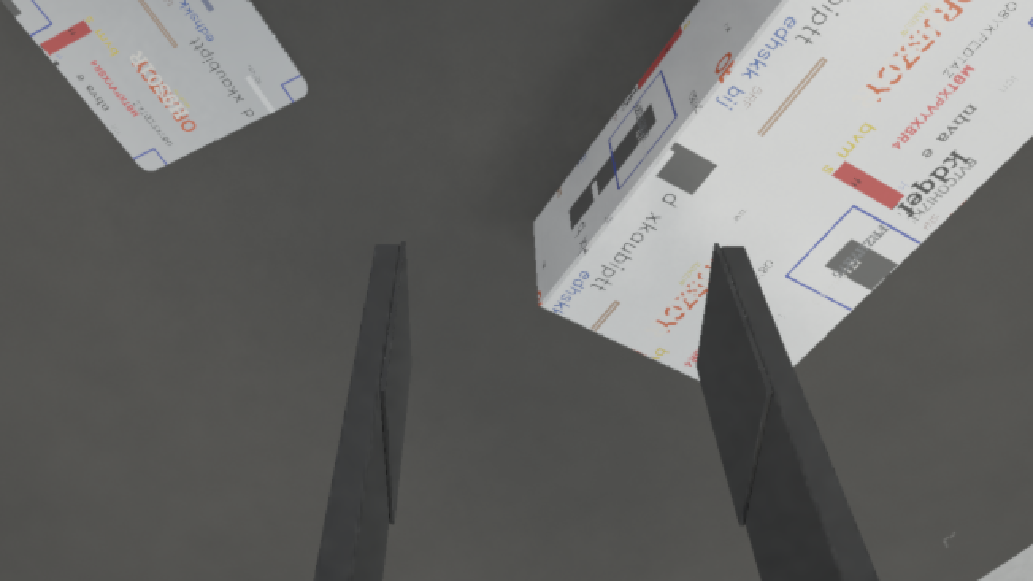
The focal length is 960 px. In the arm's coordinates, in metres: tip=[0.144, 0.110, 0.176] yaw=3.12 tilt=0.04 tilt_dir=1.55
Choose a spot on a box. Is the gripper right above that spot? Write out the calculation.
Box: at (848, 81)
Where the gripper would land: (530, 6)
Error right in the picture ≈ 0.066 m
Error up in the picture ≈ -0.001 m
Picture right, in the arm's axes = (cos(yaw), sin(yaw)) = (cos(3.12), sin(3.12)) = (-1.000, 0.022)
Picture up, in the arm's axes = (-sin(yaw), cos(yaw)) = (-0.022, -1.000)
Move = error right × picture right + error up × picture up = 0.066 × (-1.000, 0.022) + (-0.001) × (-0.022, -1.000) = (-0.066, 0.002) m
Target = tip + move = (0.144, 0.110) + (-0.066, 0.002) = (0.078, 0.112) m
Length of the move = √((-0.066)² + 0.002²) = 0.066 m
Lined up (within 0.02 m)? 0.066 ≥ 0.02, so no
